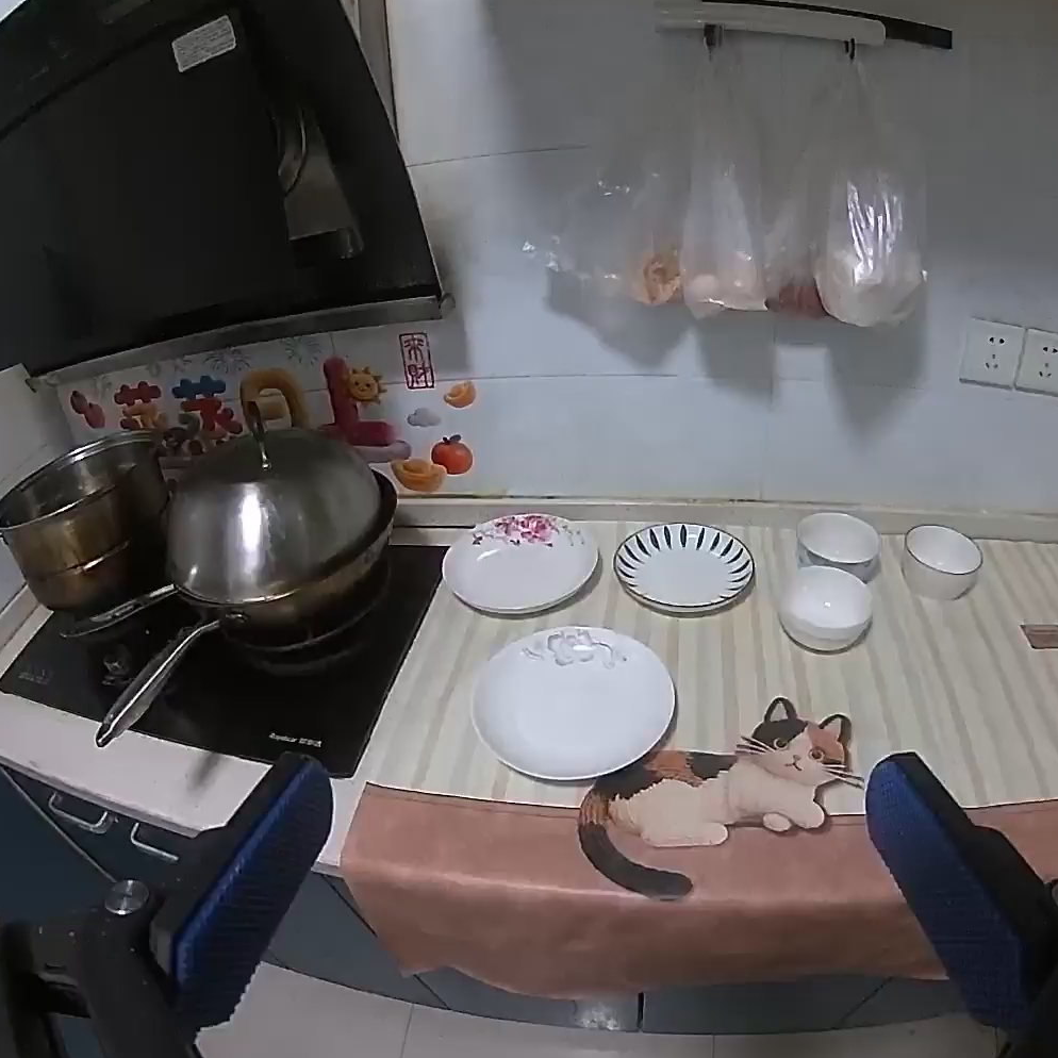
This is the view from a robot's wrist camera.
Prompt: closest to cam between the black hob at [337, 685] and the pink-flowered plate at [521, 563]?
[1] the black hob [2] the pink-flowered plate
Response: [1] the black hob

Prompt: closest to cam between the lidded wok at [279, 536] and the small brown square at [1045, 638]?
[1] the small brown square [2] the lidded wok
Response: [2] the lidded wok

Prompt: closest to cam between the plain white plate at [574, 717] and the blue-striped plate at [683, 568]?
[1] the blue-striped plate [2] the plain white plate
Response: [2] the plain white plate

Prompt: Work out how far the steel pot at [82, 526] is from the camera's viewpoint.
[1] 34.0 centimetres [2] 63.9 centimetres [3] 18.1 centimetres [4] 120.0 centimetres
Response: [2] 63.9 centimetres

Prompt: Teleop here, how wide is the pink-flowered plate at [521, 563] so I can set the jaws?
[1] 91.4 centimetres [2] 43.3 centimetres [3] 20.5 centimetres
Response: [3] 20.5 centimetres

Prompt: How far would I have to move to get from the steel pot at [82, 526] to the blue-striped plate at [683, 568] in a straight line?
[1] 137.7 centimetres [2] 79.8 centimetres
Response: [2] 79.8 centimetres

